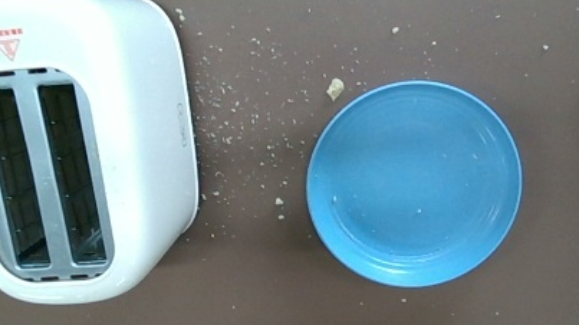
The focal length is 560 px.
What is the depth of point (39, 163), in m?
0.377
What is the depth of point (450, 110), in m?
0.507
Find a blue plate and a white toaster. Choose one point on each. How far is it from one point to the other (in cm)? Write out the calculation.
Blue plate: pixel (415, 171), depth ≈ 53.0 cm
White toaster: pixel (61, 85), depth ≈ 37.6 cm
Difference across the image ≈ 27.4 cm
Depth difference = 53.0 - 37.6 = 15.4 cm
Total distance = √(difference across the image² + depth difference²) = √(27.4² + 15.4²) = 31.4 cm
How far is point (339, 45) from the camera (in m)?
0.506
